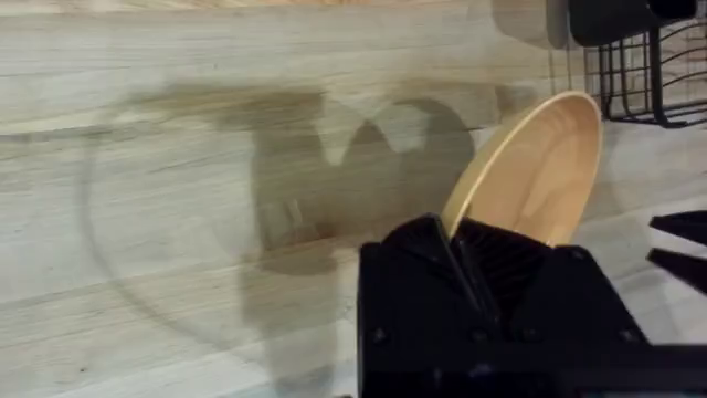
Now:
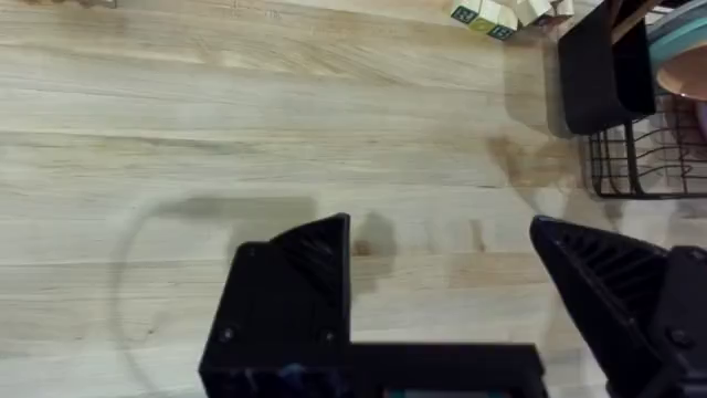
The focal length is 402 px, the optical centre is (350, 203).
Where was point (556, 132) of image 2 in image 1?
[558, 43]
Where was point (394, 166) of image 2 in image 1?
[354, 121]
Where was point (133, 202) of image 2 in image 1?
[15, 224]
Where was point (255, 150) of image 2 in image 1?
[166, 129]
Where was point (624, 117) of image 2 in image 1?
[651, 25]
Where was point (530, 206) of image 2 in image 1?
hidden
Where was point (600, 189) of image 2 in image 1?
[609, 110]
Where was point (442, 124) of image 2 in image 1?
[411, 54]
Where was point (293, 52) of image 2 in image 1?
out of view
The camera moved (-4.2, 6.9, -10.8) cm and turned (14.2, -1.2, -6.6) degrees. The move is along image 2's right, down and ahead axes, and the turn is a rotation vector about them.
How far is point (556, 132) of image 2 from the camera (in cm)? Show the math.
Match in image 1: (558, 43)
Lens distortion: small
With the camera's turn undone = (558, 43) rotated by (-14.2, 1.2, 6.6) degrees = (567, 172)
Parallax in y = 172 − 132 = 40 px
Pixels from centre = 172 − 203 = -31 px
Depth = (focal length × move down − pixels from centre × move ahead) ÷ parallax = (402 × 6.9 − (-31) × (-10.8)) ÷ 40 = (2773.8 − 334.8) ÷ 40 = 2439 ÷ 40 = 61.0 cm
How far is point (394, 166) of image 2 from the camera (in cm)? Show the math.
Match in image 1: (354, 121)
Lens distortion: small
With the camera's turn undone = (354, 121) rotated by (-14.2, 1.2, 6.6) degrees = (366, 223)
Parallax in y = 223 − 166 = 57 px
Pixels from centre = 223 − 203 = 20 px
Depth = (focal length × move down − pixels from centre × move ahead) ÷ parallax = (402 × 6.9 − 20 × (-10.8)) ÷ 57 = (2773.8 − (-216)) ÷ 57 = 2989.8 ÷ 57 = 52.5 cm
